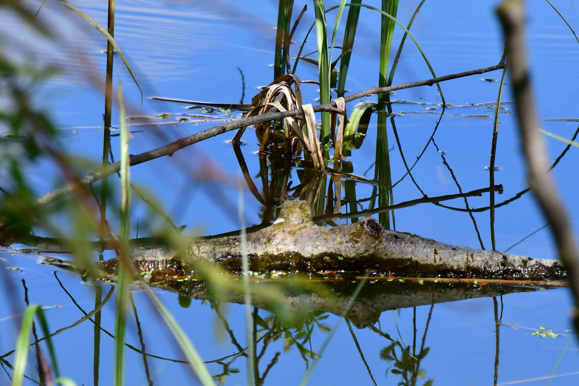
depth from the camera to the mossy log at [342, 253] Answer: Depth: 5.9 feet.
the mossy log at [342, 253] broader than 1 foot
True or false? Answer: False.
